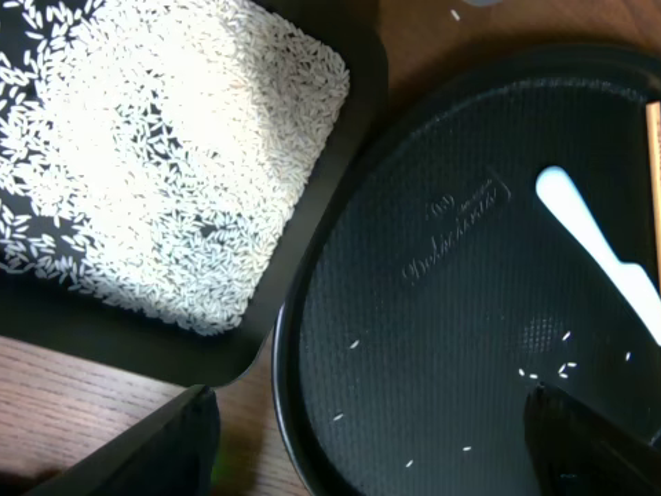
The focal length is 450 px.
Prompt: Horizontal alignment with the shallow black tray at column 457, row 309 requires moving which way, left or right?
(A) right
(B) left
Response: A

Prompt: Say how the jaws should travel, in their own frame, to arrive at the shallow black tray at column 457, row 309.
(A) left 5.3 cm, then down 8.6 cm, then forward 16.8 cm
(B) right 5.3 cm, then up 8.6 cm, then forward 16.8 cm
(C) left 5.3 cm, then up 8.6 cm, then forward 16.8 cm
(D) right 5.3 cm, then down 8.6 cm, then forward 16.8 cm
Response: D

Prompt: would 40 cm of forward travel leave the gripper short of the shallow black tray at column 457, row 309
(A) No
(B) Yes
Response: A

